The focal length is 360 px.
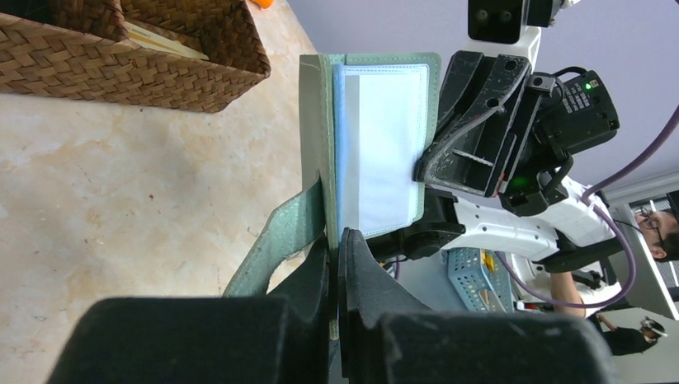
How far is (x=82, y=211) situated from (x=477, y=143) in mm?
287

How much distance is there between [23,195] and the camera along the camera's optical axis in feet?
0.746

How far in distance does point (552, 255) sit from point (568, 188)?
6.37 inches

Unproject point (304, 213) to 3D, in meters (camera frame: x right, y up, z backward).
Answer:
(-0.013, -0.008, -0.131)

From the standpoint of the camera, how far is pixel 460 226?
46.6cm

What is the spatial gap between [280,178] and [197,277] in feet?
0.575

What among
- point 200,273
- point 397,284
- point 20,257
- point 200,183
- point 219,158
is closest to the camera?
point 397,284

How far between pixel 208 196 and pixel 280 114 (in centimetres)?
19.4

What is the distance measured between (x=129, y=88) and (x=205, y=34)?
155 millimetres

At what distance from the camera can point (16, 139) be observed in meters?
0.234

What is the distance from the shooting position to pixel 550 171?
0.361 metres

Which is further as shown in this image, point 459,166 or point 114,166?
point 114,166

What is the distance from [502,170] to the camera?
0.255m

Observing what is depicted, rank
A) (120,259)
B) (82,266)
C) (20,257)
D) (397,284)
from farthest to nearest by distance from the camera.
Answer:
(120,259) → (82,266) → (20,257) → (397,284)

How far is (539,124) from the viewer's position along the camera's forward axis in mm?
312

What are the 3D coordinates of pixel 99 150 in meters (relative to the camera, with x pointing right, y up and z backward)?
(-0.187, 0.032, -0.276)

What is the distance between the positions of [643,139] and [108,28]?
0.812 metres

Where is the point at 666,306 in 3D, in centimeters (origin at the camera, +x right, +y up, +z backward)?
(75.1, -26.3, -80.6)

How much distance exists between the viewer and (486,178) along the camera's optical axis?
255 millimetres

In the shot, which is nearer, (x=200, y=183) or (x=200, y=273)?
(x=200, y=273)

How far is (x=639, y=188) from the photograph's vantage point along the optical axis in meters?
0.687

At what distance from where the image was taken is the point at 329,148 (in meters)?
0.124

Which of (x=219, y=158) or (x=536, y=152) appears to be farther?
(x=219, y=158)
